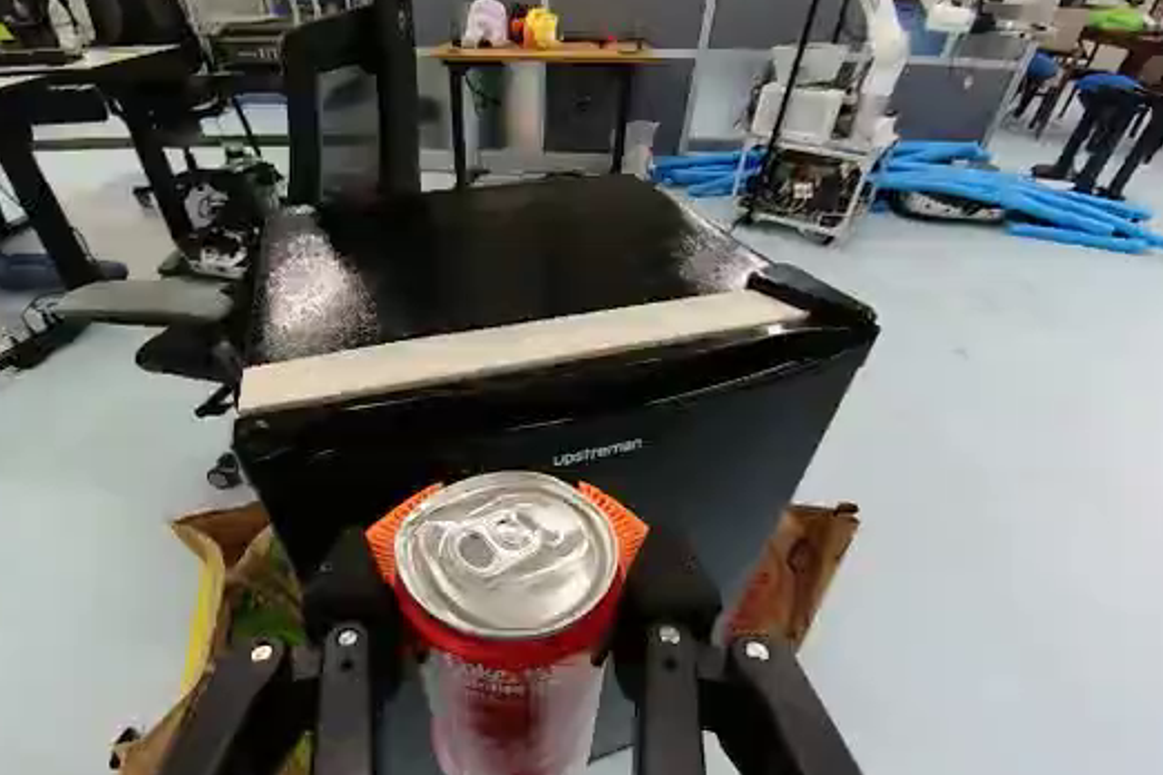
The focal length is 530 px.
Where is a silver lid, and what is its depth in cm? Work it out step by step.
Pixel: (506, 553)
Edges: (395, 555), (616, 555)
Span in the image = 616 - 395 = 221 px
Physical span ≈ 5.7 cm
Distance from the camera = focal length × physical span / span in the image = 530 × 5.7 / 221 = 13.7 cm
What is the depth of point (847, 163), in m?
2.365
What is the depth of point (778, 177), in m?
2.536
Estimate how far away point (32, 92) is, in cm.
150.8
